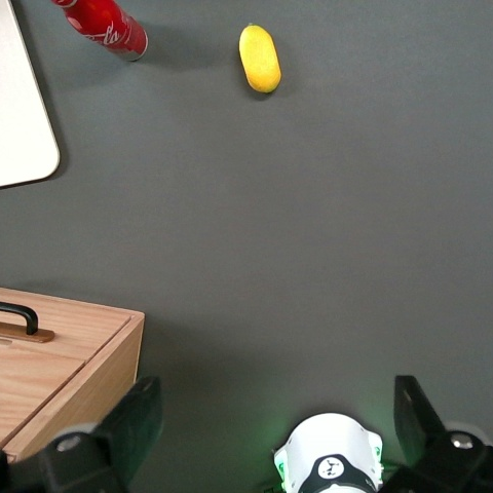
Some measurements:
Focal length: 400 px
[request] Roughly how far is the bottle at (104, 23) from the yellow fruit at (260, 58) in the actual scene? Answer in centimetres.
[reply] The straight-line distance between the bottle at (104, 23) and the yellow fruit at (260, 58) is 18.0 centimetres.
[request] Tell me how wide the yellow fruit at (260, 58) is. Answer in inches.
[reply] A gripper closing on the yellow fruit at (260, 58) needs an opening of about 2.0 inches.
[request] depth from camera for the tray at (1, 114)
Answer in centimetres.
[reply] The tray at (1, 114) lies at roughly 53.8 centimetres from the camera.
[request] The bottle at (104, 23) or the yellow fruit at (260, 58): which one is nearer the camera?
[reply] Of the two, the bottle at (104, 23) and the yellow fruit at (260, 58), the one nearest the camera is the bottle.
